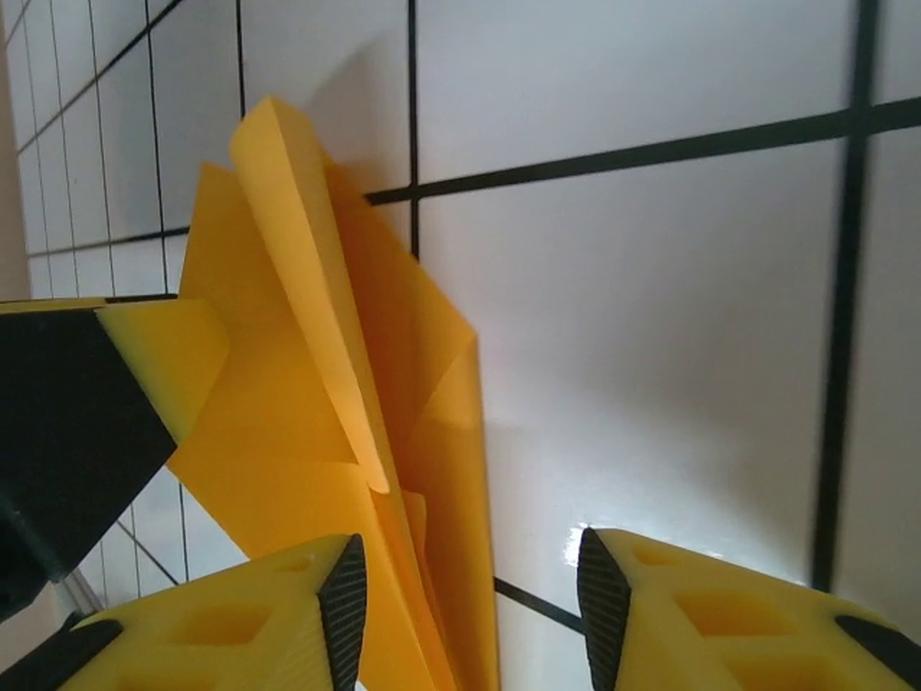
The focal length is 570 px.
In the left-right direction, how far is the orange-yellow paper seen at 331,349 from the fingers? Left: 1.4 inches
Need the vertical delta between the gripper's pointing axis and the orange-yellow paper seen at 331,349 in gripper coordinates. Up: 0.3 inches
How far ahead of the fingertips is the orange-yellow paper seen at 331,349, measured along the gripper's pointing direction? 2.4 inches
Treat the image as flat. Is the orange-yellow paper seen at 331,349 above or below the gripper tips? Above
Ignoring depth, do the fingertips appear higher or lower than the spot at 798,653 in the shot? Higher
